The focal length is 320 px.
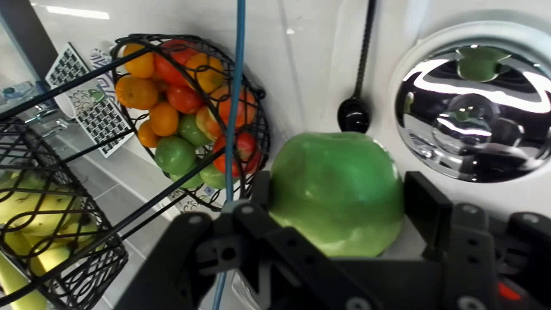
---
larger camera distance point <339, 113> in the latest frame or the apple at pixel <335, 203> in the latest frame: Point <339, 113> in the latest frame.
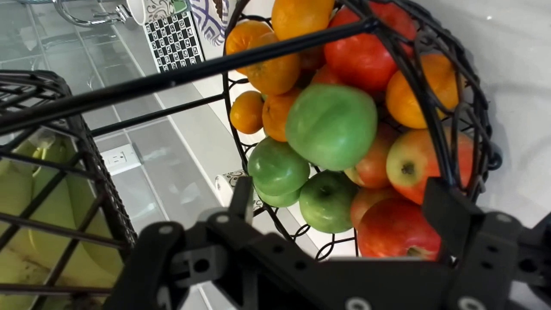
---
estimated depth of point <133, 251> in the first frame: 808 millimeters.
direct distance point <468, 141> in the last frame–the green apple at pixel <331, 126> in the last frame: 93 millimeters.
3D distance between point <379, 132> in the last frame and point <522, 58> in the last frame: 110 millimeters.
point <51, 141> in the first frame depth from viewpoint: 1202 millimeters.
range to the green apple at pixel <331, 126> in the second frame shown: 230 millimeters.
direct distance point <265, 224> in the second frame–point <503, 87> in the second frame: 416 millimeters.
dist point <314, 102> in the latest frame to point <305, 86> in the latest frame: 81 millimeters.
